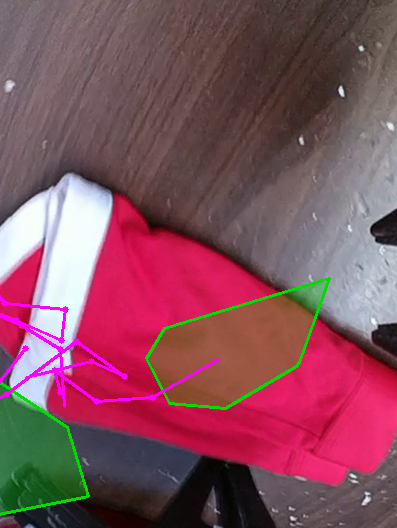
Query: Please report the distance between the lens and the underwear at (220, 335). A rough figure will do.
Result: Approx. 7 in
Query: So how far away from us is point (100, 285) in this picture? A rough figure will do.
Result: Approx. 6 in
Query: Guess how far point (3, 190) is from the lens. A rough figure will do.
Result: Approx. 7 in
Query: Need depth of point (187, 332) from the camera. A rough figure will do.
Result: Approx. 7 in
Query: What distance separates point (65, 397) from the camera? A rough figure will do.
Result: Approx. 7 in
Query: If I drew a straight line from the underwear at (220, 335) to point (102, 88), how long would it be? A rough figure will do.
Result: Approx. 5 in
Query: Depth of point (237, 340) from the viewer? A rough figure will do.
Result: Approx. 7 in
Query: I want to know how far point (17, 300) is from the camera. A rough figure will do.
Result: Approx. 7 in
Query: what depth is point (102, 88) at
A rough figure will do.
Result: Approx. 6 in
